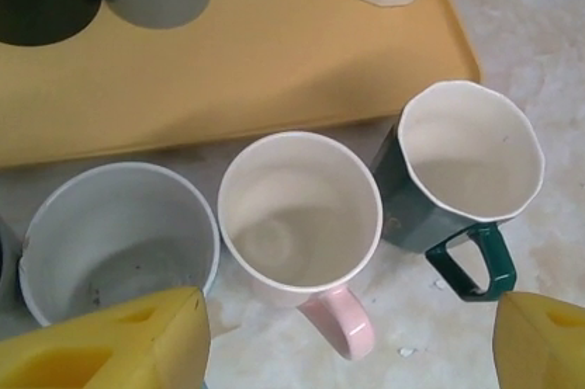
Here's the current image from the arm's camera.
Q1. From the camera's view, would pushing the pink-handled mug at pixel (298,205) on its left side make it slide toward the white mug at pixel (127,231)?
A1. No.

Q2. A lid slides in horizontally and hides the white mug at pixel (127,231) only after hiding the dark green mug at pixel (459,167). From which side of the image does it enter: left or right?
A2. Right.

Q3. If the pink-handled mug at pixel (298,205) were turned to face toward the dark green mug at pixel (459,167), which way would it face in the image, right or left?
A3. Right.

